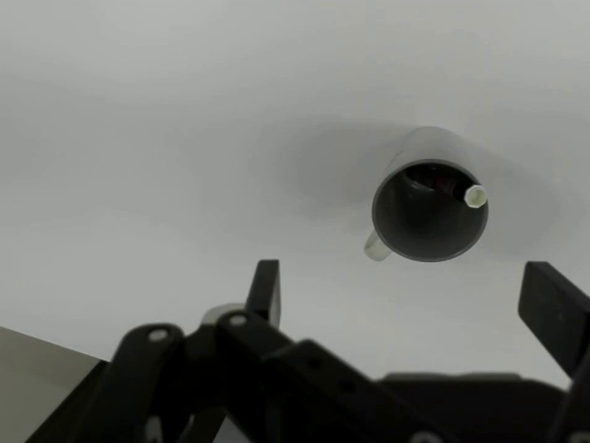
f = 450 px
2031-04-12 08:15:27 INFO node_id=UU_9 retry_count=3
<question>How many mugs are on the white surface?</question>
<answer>There is one mug.</answer>
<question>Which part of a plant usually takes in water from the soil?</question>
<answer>The roots</answer>
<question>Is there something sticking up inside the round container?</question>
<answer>Yes, a slim object with a pale end is inside it.</answer>
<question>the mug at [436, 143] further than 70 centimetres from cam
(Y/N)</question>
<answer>N.</answer>
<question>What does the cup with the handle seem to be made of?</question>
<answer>Ceramic, by the look of it</answer>
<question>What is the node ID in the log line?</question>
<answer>UU_9</answer>
